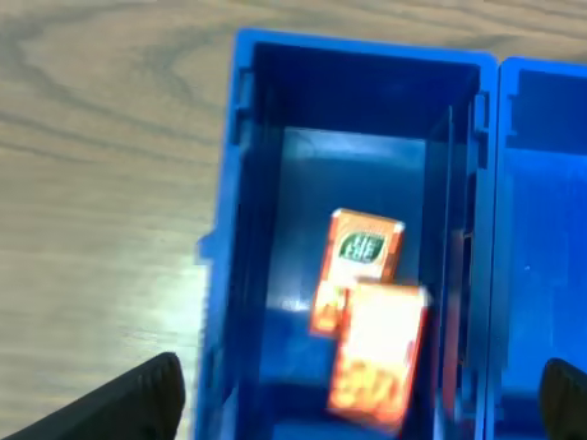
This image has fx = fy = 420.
(1) How far away does the orange box at x=384, y=311 sit from the point where this was shot?
A. 17cm B. 70cm C. 28cm D. 44cm
Solution: A.
(2) From the image, estimate how long the orange box at x=384, y=311 really is.
A. 6cm B. 3cm
Solution: A.
(3) Could a parallel gripper set to 2cm close around the orange box at x=384, y=311?
A. No B. Yes
Solution: A.
